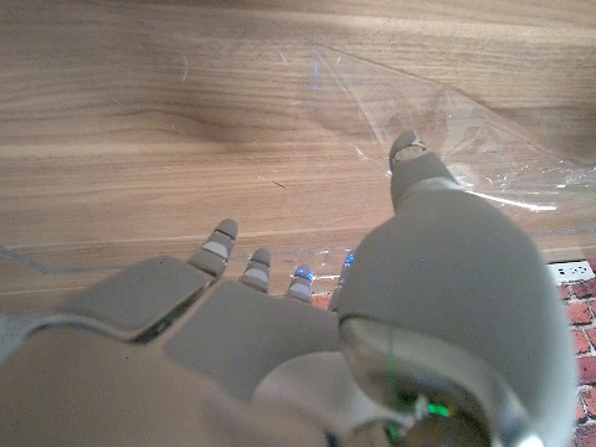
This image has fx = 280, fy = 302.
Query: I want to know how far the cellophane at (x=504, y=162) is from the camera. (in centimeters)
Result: 31.0 centimeters
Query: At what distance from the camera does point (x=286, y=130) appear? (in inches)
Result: 10.2 inches
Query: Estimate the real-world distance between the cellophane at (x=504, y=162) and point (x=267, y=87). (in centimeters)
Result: 28.5 centimeters
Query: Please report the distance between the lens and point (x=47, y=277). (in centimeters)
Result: 50.1 centimeters
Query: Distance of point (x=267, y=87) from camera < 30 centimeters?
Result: yes
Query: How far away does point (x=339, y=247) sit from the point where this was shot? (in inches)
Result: 19.6 inches
